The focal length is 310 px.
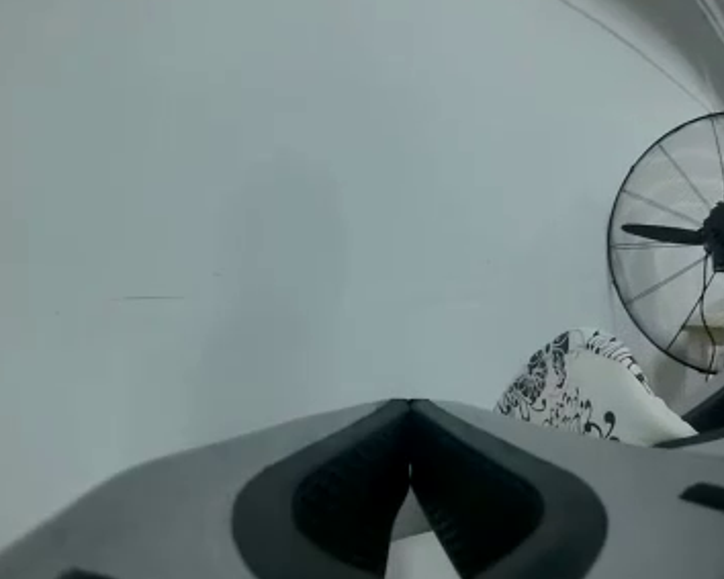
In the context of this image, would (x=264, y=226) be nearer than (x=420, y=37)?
Yes

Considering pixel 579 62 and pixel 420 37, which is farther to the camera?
pixel 579 62

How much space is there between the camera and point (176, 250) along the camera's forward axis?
53.1 centimetres

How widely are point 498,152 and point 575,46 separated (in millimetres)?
788

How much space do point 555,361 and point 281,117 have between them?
24.83 inches

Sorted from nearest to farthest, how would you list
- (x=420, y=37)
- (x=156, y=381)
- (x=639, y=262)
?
1. (x=156, y=381)
2. (x=420, y=37)
3. (x=639, y=262)

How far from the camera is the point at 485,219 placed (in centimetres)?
70.2

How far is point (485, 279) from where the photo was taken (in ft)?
2.31

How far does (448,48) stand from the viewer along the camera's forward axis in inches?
26.44

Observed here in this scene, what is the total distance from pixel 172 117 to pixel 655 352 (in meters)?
1.72

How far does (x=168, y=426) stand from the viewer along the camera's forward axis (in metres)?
0.53

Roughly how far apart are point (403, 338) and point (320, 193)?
347 mm

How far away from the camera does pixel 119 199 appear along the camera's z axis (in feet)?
1.63

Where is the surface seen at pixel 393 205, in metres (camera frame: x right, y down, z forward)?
(0.066, -0.179, 0.639)

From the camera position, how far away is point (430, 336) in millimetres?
665

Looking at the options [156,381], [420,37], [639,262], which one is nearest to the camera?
[156,381]

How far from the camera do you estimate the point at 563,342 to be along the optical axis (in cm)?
20.5

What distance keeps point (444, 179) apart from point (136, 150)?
2.154 ft

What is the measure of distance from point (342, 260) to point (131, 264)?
39.7cm

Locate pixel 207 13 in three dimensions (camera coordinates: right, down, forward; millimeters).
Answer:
(-375, -605, 511)

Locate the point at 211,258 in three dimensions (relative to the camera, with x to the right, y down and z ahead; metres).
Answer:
(-0.277, -0.052, 0.548)

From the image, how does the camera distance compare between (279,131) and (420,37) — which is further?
(420,37)

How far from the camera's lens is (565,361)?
19.5cm
